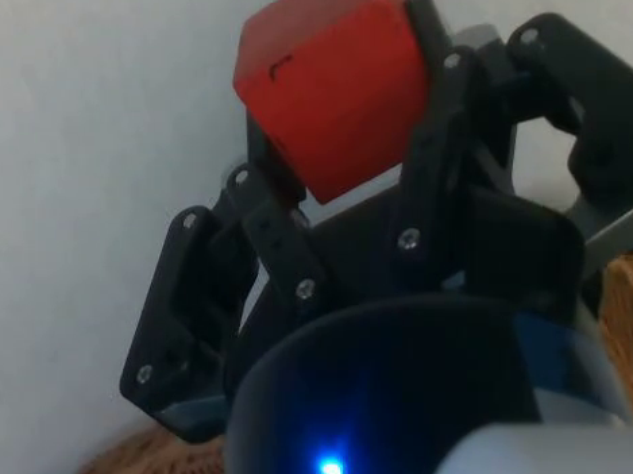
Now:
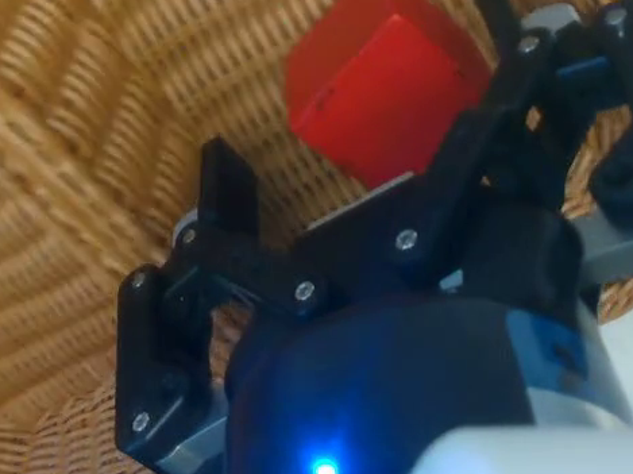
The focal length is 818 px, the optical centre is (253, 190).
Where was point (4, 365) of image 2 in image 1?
out of view
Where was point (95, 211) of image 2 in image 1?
out of view
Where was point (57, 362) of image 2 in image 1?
out of view
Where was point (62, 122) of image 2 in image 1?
out of view
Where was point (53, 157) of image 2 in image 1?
out of view
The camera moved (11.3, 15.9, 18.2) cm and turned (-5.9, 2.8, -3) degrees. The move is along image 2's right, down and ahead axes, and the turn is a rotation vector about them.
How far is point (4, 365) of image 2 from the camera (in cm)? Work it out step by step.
Same point in image 1: out of view, so can't triangulate
Depth ≈ 42.2 cm
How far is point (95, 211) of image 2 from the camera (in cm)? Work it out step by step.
Same point in image 1: out of view, so can't triangulate
Depth ≈ 28.5 cm
